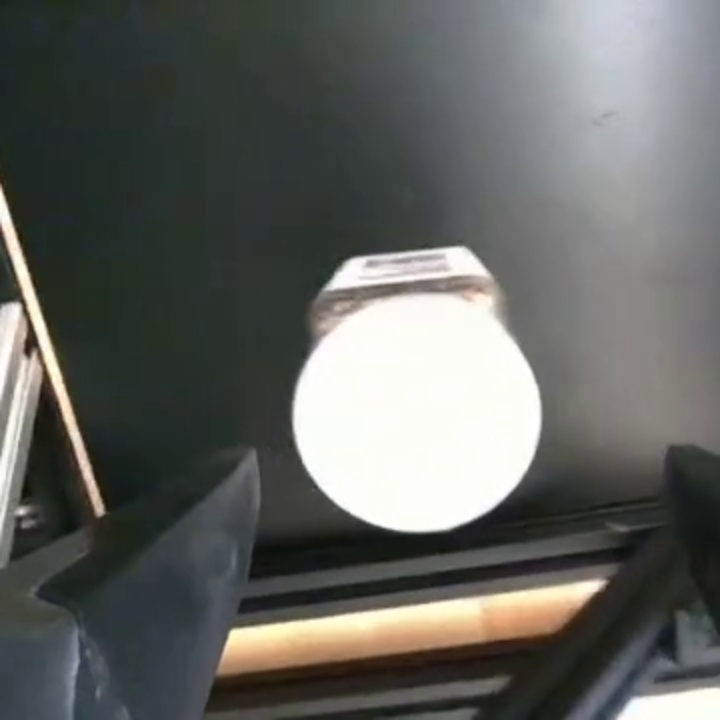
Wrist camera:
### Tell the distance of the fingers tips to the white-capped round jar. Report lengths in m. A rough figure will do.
0.02

